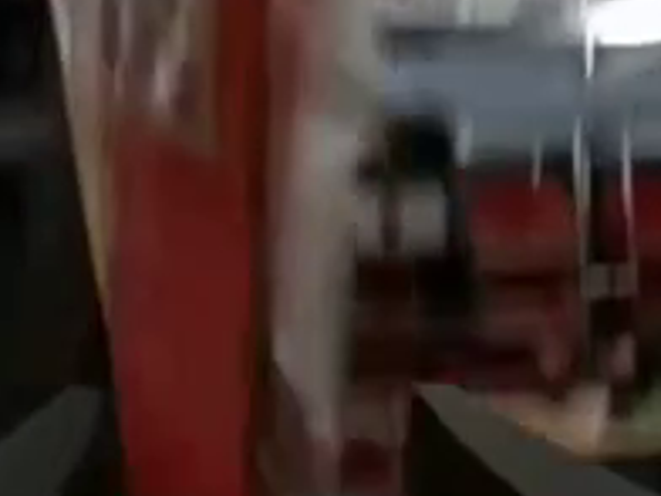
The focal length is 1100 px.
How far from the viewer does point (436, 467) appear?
0.098 meters

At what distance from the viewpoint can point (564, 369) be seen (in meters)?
3.395

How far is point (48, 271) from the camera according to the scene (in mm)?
195

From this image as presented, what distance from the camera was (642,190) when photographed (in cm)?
422.1

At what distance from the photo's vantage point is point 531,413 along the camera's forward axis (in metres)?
3.139

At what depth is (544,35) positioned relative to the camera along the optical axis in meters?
4.400

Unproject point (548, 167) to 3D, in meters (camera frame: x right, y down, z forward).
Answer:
(0.801, -0.309, 4.330)

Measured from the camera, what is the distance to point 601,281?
4.178 m

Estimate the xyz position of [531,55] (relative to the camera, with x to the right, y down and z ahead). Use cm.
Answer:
(75.2, -74.5, 439.3)

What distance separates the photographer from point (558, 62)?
4402 mm

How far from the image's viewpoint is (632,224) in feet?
13.769
